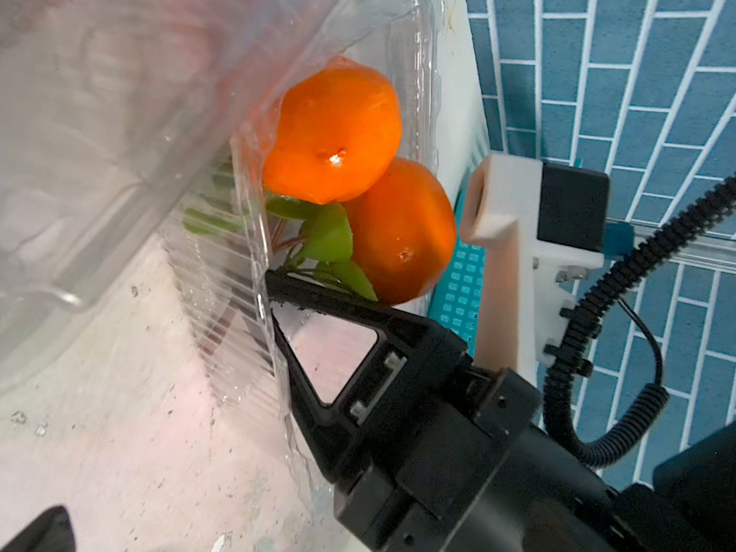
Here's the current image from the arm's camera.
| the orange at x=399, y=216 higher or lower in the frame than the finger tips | higher |
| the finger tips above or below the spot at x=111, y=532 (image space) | above |
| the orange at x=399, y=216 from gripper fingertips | 114 millimeters |
